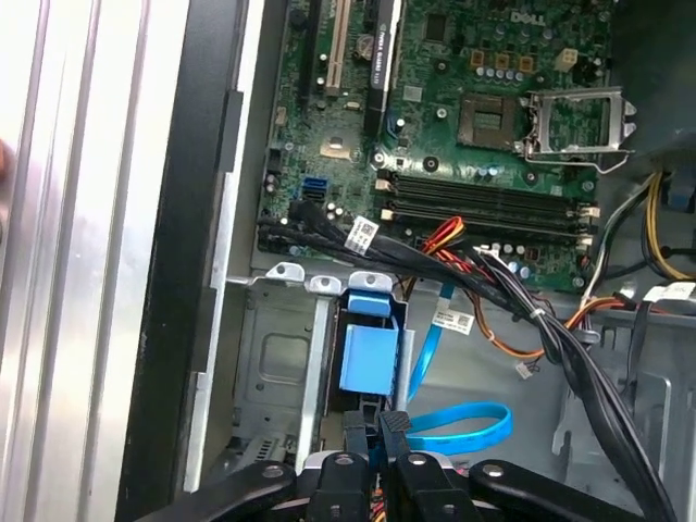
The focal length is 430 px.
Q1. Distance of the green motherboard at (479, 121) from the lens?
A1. approx. 32.0 centimeters

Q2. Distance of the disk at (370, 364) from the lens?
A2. approx. 17.3 centimeters

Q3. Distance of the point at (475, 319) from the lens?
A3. approx. 29.9 centimeters

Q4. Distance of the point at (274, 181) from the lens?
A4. approx. 31.1 centimeters

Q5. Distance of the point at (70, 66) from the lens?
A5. approx. 33.6 centimeters

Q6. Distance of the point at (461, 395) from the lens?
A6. approx. 32.8 centimeters

